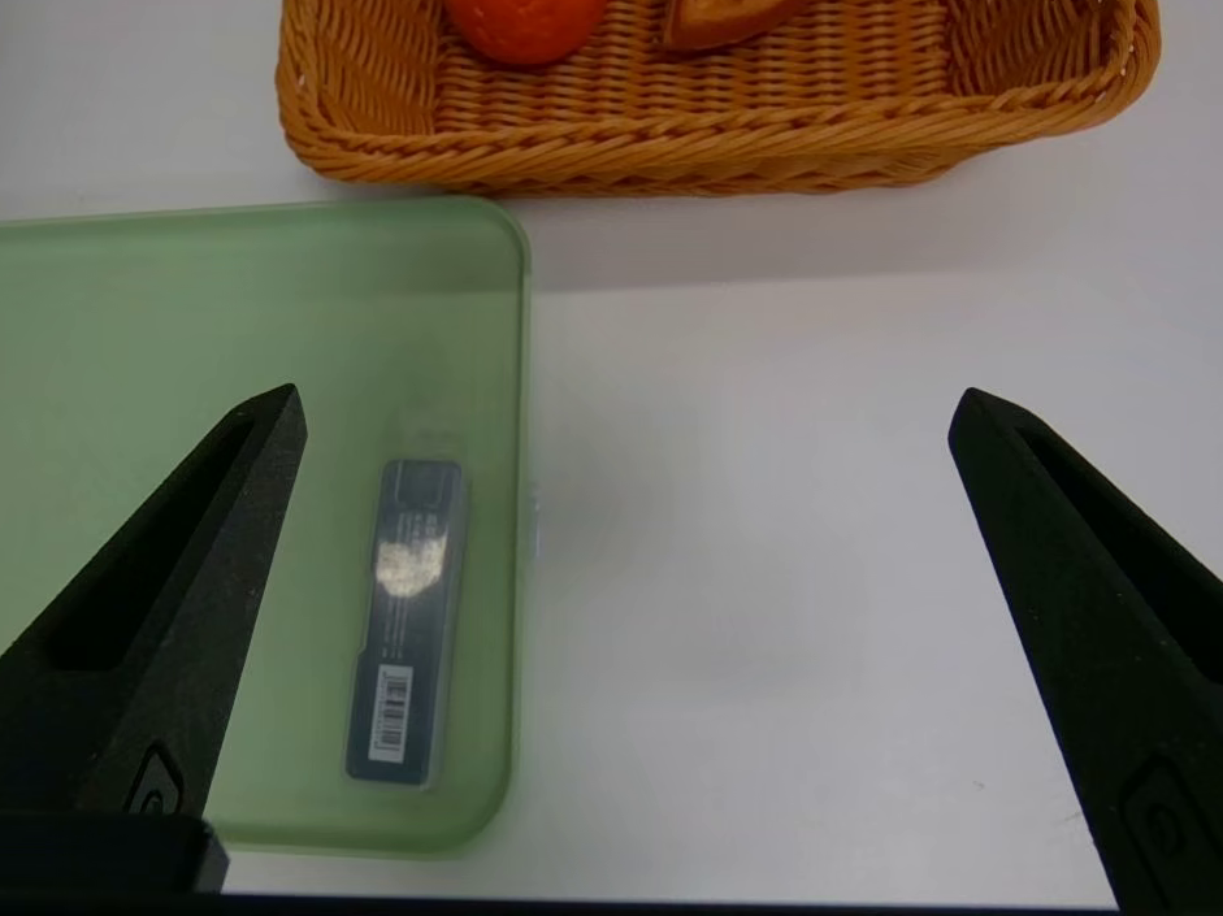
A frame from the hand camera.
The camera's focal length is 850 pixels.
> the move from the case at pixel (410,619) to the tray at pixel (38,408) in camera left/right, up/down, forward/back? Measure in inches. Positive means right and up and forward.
(-7.1, 3.3, 2.4)
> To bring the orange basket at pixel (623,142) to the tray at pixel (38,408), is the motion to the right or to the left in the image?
left
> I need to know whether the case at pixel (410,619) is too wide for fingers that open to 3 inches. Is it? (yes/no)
no
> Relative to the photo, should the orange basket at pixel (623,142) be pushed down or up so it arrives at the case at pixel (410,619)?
down
